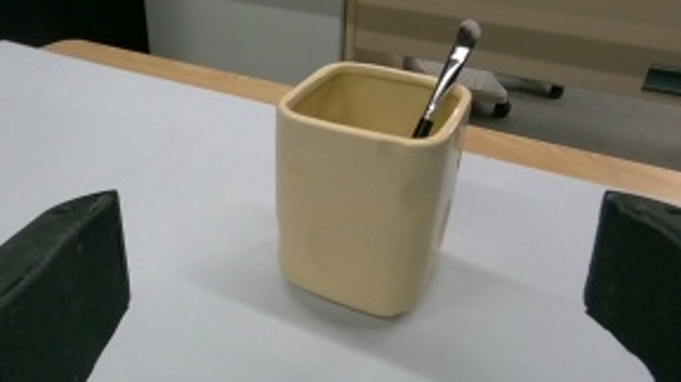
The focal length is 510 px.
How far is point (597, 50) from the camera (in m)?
1.268
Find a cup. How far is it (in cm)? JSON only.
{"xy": [364, 175], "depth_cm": 22.2}
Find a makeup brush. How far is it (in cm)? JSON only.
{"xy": [467, 31], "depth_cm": 25.6}
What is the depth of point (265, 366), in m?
0.244
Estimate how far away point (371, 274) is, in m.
0.248
